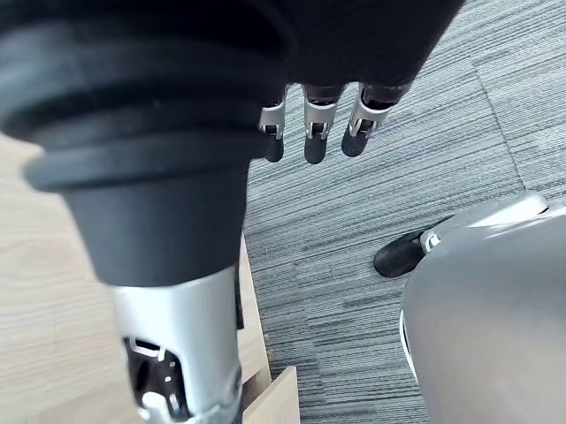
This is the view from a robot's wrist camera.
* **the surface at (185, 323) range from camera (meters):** 0.057
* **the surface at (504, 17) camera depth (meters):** 0.546
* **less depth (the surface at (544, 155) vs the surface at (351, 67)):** surface at (351, 67)
